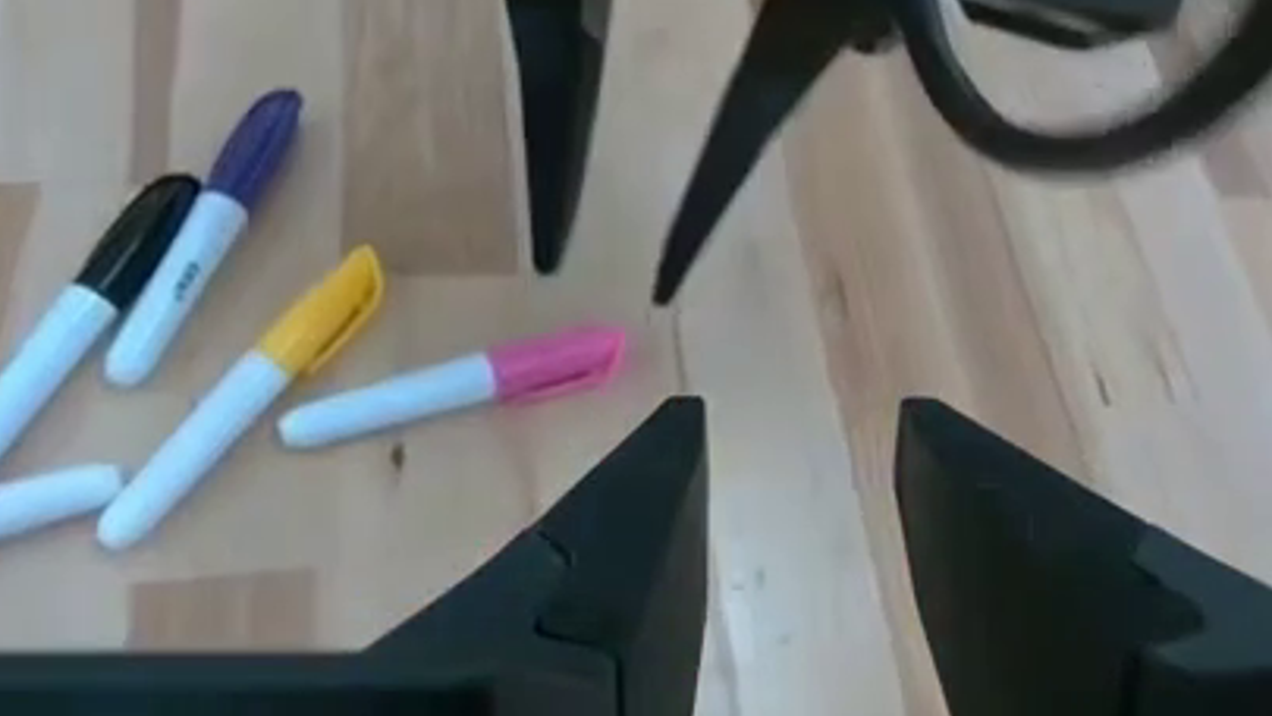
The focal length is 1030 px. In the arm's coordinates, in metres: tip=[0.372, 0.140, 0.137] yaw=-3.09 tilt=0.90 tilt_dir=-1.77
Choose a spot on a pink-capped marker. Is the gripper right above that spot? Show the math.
Pink-capped marker: pixel (563, 362)
Going straight down, the gripper lands at: (550, 635)
Gap right in the picture ~ -0.004 m
Gap up in the picture ~ 0.065 m
Picture right, in the arm's axes = (cos(yaw), sin(yaw)) = (cos(-3.09), sin(-3.09)) = (-0.999, -0.052)
Picture up, in the arm's axes = (-sin(yaw), cos(yaw)) = (0.052, -0.999)
Move = gap right * picture right + gap up * picture up = -0.004 * (-0.999, -0.052) + 0.065 * (0.052, -0.999) = (0.007, -0.065) m
Target = tip + move = (0.372, 0.140) + (0.007, -0.065) = (0.379, 0.075) m
Distance to move = sqrt(0.007**2 + (-0.065)**2) = 0.065 m
Lined up (within 0.02 m)? 0.065 >= 0.02, so no
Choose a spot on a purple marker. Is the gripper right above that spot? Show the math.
Purple marker: pixel (255, 146)
Going straight down, the gripper lands at: (550, 635)
Gap right in the picture ~ -0.088 m
Gap up in the picture ~ 0.115 m
Picture right, in the arm's axes = (cos(yaw), sin(yaw)) = (cos(-3.09), sin(-3.09)) = (-0.999, -0.052)
Picture up, in the arm's axes = (-sin(yaw), cos(yaw)) = (0.052, -0.999)
Move = gap right * picture right + gap up * picture up = -0.088 * (-0.999, -0.052) + 0.115 * (0.052, -0.999) = (0.094, -0.110) m
Target = tip + move = (0.372, 0.140) + (0.094, -0.110) = (0.466, 0.030) m
Distance to move = sqrt(0.094**2 + (-0.110)**2) = 0.145 m
Lined up (within 0.02 m)? 0.145 >= 0.02, so no
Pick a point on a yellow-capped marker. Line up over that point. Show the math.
Yellow-capped marker: pixel (328, 315)
Going straight down, the gripper lands at: (550, 635)
Gap right in the picture ~ -0.062 m
Gap up in the picture ~ 0.069 m
Picture right, in the arm's axes = (cos(yaw), sin(yaw)) = (cos(-3.09), sin(-3.09)) = (-0.999, -0.052)
Picture up, in the arm's axes = (-sin(yaw), cos(yaw)) = (0.052, -0.999)
Move = gap right * picture right + gap up * picture up = -0.062 * (-0.999, -0.052) + 0.069 * (0.052, -0.999) = (0.066, -0.066) m
Target = tip + move = (0.372, 0.140) + (0.066, -0.066) = (0.438, 0.074) m
Distance to move = sqrt(0.066**2 + (-0.066)**2) = 0.093 m
Lined up already (within 0.02 m)? 0.093 >= 0.02, so no
